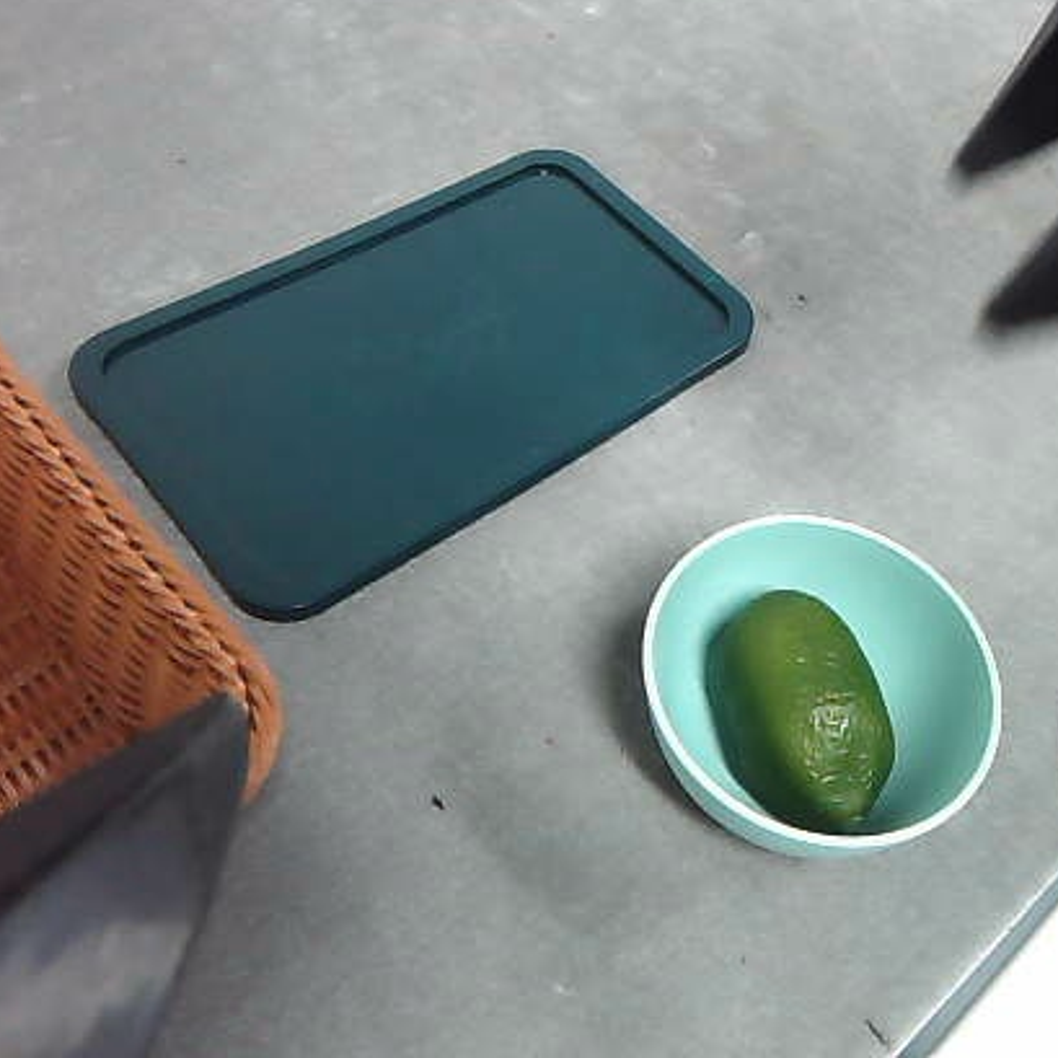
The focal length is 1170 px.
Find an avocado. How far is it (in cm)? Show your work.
Position in the image: (798, 710)
Opposite edges: (720, 743), (879, 690)
Apparent size = √((879 − 720)² + (743 − 690)²) = 168 px
Real size ≈ 5.9 cm
Distance from the camera = focal length × real size ÷ apparent size = 1170 × 5.9 ÷ 168 = 41.1 cm
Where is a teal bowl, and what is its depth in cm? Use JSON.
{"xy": [945, 640], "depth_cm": 41.6}
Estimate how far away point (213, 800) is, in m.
0.115
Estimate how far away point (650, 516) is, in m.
0.484
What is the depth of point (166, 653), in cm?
36.3
